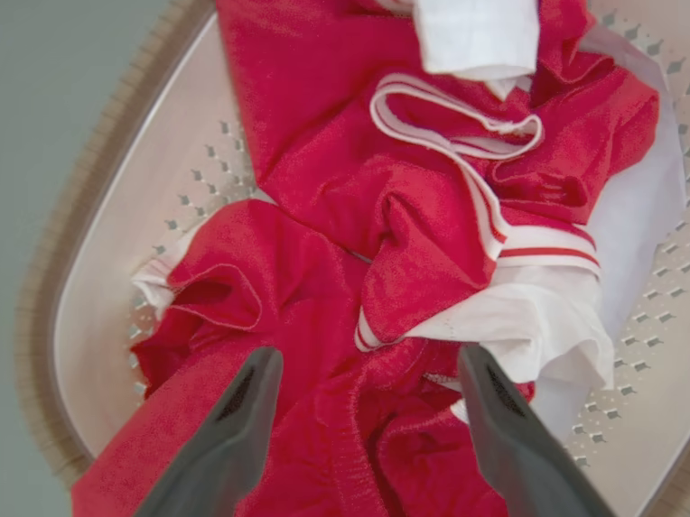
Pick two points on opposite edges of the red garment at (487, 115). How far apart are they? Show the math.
Actual size: about 18.5 cm
Edge pixels: (256, 172), (637, 80)
Size in the image = sqrt((637 - 256)^2 + (172 - 80)^2) = 392 px
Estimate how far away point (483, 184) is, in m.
0.18
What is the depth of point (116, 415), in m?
0.17
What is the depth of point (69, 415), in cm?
15.2
